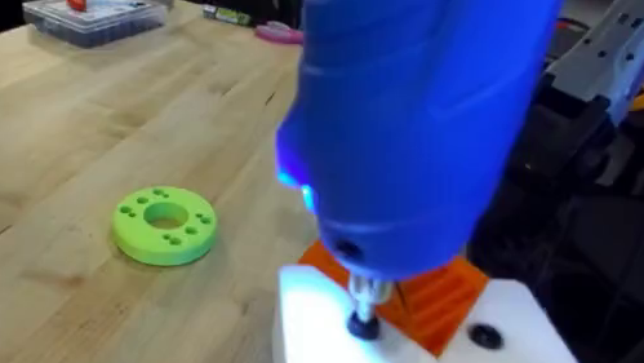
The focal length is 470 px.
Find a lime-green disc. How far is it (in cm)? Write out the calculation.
Position in the image: (165, 216)
Edges: (112, 226), (216, 226)
Apparent size = 216 - 112 = 104 px
Actual size ~ 8.5 cm
Distance from the camera = focal length * actual size / apparent size = 470 * 8.5 / 104 = 38.4 cm
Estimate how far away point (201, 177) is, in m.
0.493
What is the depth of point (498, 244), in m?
0.444
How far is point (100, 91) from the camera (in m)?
0.614
